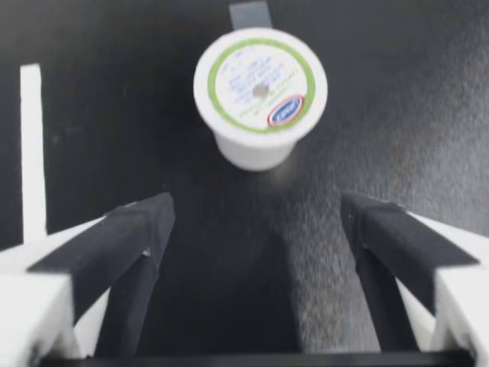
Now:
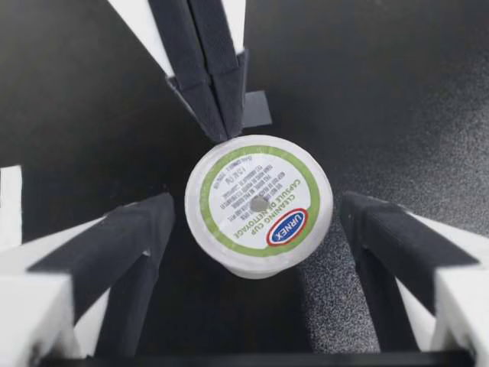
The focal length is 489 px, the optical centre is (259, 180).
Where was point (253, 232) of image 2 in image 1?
[255, 114]
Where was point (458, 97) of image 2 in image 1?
[449, 13]
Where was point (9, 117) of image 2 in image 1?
[28, 22]
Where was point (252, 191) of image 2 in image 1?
[254, 79]
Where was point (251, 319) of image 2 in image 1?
[252, 204]
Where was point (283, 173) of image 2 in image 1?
[282, 64]
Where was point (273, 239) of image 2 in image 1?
[273, 120]
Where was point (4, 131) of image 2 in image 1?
[24, 35]
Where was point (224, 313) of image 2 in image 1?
[227, 198]
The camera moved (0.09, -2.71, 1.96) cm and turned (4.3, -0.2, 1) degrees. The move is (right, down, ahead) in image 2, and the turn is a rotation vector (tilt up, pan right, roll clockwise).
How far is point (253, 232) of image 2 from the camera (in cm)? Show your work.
Match in image 1: (255, 114)
Lens distortion: small
With the camera's turn undone = (255, 114) rotated by (-4.3, 0.2, -1) degrees = (256, 151)
Disparity in y = 151 − 232 = -81 px
Pixels from centre = 151 − 180 = -29 px
Depth = (focal length × move down − pixels from centre × move ahead) / disparity = (489 × (-2.71) − (-29) × 1.96) / (-81) = (-1325.19 − (-56.84)) / (-81) = -1268.35 / (-81) = 15.7 cm
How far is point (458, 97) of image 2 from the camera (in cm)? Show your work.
Match in image 1: (449, 13)
Lens distortion: small
With the camera's turn undone = (449, 13) rotated by (-4.3, 0.2, -1) degrees = (444, 50)
Disparity in y = 50 − 97 = -47 px
Pixels from centre = 50 − 180 = -130 px
Depth = (focal length × move down − pixels from centre × move ahead) / disparity = (489 × (-2.71) − (-130) × 1.96) / (-47) = (-1325.19 − (-254.8)) / (-47) = -1070.39 / (-47) = 22.8 cm
